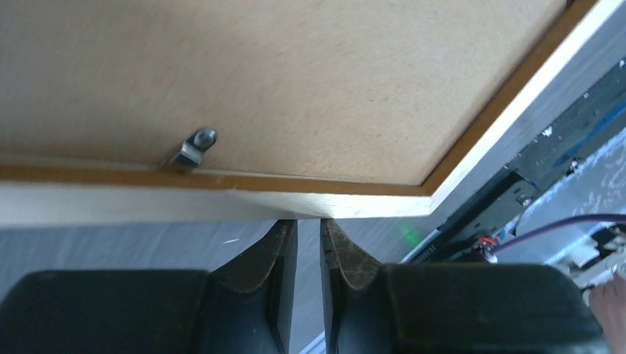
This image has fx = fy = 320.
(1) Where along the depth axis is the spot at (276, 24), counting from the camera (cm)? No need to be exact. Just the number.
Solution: 9
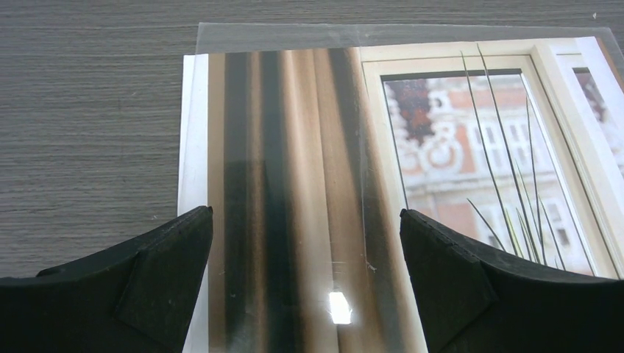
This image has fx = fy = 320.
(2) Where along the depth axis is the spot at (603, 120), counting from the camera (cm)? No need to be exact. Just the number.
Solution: 21
